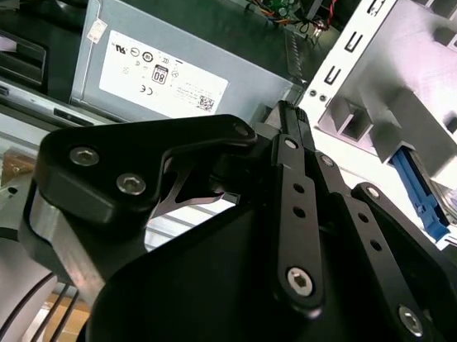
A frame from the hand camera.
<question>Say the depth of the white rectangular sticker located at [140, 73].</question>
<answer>21.1cm</answer>
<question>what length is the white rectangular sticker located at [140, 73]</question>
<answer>7.7cm</answer>
